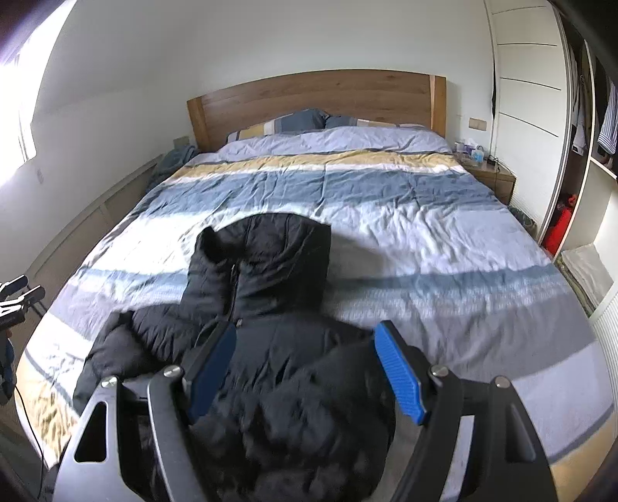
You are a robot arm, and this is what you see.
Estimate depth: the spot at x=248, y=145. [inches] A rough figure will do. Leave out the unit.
51

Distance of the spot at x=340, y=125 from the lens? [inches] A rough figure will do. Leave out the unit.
52

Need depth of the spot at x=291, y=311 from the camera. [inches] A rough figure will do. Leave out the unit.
15

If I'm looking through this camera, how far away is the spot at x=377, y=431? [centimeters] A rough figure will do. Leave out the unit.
20

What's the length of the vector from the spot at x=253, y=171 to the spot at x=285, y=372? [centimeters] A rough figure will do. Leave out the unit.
98

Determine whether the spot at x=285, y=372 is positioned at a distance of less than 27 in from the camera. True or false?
true

